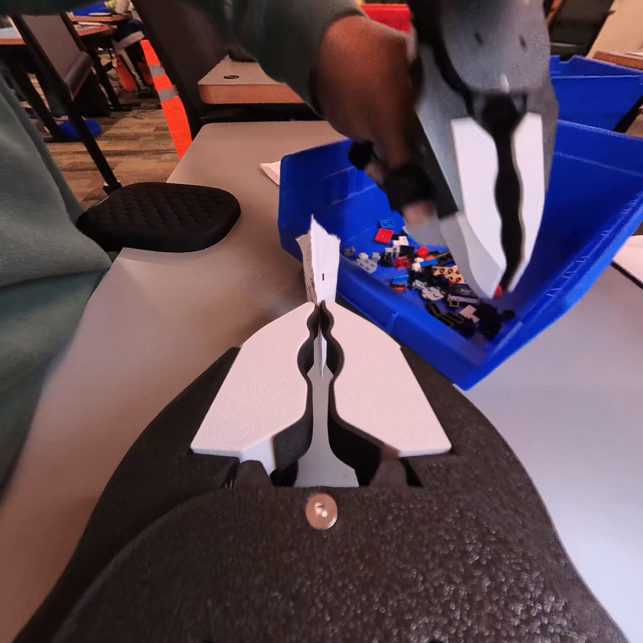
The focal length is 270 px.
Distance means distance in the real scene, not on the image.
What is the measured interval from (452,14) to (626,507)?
0.877 feet

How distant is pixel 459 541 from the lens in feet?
0.150

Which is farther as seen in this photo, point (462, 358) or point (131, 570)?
point (462, 358)

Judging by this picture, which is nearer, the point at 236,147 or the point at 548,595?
the point at 548,595

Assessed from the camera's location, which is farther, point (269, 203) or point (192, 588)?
point (269, 203)

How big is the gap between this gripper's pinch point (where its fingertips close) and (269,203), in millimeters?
287

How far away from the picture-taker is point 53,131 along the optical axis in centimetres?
243.5

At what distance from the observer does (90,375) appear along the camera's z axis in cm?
20.7

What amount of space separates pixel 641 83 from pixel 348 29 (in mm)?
611

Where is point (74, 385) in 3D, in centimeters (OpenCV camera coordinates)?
(-18.4, 4.8, 20.1)

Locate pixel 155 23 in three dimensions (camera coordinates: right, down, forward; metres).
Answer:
(-0.442, -0.795, 0.719)

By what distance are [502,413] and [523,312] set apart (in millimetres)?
108

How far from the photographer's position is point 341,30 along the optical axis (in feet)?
0.535

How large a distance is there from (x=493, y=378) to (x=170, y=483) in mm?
221

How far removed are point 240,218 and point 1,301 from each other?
23.6 centimetres

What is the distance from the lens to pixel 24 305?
0.625 ft

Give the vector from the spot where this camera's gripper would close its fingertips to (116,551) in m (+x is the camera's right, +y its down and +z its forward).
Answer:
(-0.036, 0.049, -0.097)

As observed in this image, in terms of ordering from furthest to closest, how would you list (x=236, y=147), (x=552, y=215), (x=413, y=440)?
1. (x=236, y=147)
2. (x=552, y=215)
3. (x=413, y=440)

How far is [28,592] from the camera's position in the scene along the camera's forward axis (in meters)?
0.132

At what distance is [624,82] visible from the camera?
1.426ft

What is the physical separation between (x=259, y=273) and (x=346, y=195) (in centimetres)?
12.5

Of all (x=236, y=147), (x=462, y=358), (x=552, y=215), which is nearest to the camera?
(x=462, y=358)

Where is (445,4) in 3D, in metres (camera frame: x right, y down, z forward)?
(0.052, -0.132, 0.112)

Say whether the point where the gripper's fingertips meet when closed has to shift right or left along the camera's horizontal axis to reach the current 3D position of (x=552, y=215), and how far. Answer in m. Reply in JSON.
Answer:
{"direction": "right", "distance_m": 0.272}

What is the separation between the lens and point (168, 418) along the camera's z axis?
0.233 feet

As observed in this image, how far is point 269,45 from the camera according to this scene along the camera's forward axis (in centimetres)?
18.7

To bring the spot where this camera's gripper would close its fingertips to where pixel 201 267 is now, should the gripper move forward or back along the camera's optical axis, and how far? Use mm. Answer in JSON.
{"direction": "forward", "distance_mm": 144}
